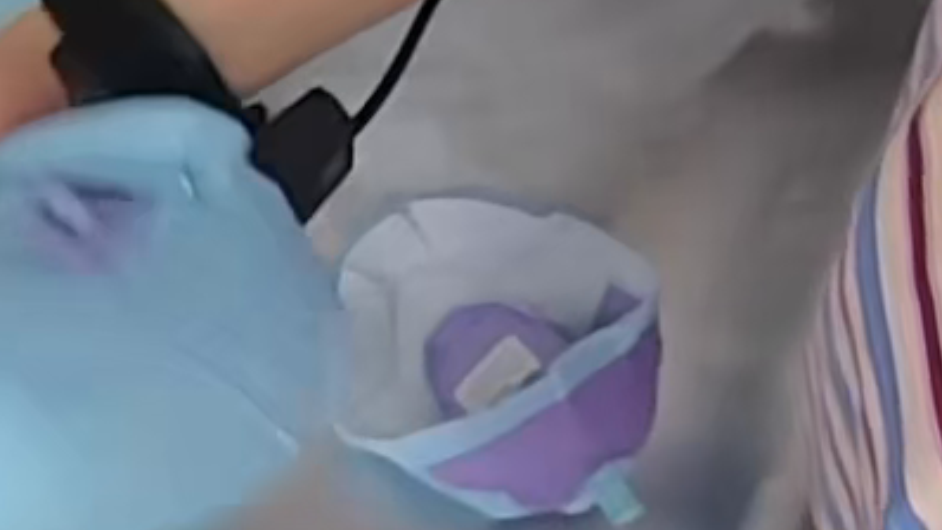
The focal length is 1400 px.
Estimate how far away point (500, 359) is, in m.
0.540
